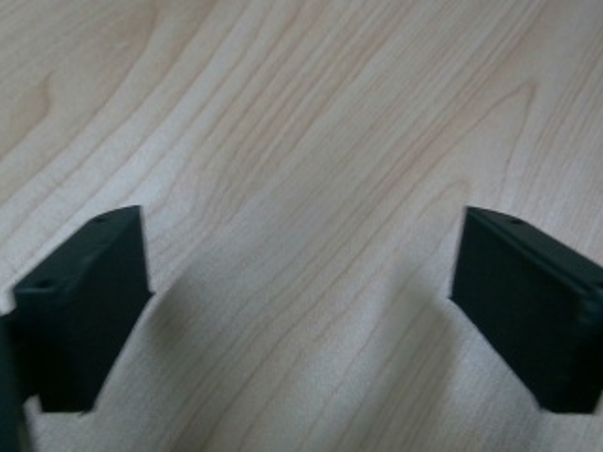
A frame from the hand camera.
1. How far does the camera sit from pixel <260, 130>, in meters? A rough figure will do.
0.13
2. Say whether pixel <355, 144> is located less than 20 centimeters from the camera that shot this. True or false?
true
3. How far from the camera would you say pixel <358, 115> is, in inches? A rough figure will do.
5
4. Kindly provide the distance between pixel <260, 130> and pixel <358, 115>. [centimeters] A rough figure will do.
3
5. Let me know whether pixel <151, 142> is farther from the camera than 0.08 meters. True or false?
true
